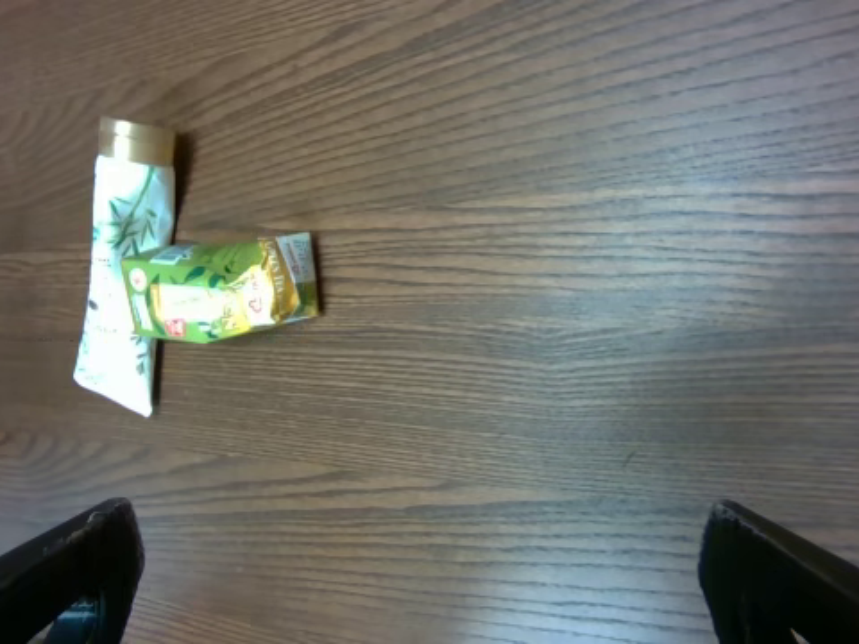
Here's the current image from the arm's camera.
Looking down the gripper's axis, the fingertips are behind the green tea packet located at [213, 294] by 26 centimetres.
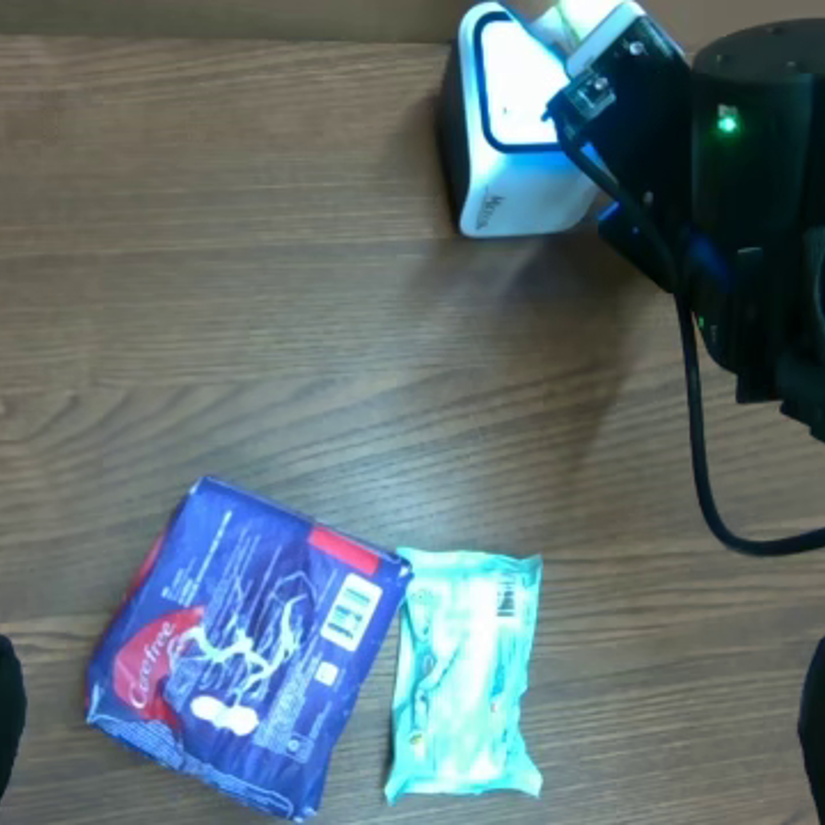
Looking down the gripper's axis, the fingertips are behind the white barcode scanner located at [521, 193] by 40 centimetres.
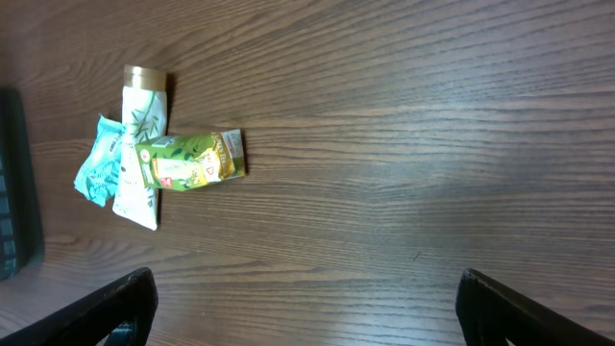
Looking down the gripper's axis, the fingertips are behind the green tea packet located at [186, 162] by 24 centimetres.
